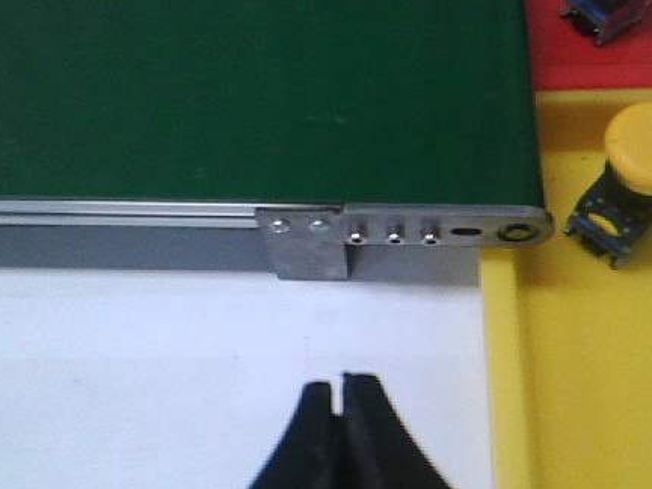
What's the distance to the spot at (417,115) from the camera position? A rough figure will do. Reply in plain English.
Seen from the camera, the spot at (417,115) lies at a depth of 30 cm.
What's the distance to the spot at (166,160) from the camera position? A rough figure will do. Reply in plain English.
Seen from the camera, the spot at (166,160) lies at a depth of 30 cm.
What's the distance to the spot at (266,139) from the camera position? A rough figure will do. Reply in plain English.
Seen from the camera, the spot at (266,139) lies at a depth of 30 cm.
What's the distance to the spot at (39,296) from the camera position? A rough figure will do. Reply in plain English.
Seen from the camera, the spot at (39,296) lies at a depth of 35 cm.
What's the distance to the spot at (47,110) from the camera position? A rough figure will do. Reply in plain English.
Seen from the camera, the spot at (47,110) lies at a depth of 31 cm.
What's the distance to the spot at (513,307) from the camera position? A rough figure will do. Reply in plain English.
Seen from the camera, the spot at (513,307) lies at a depth of 30 cm.
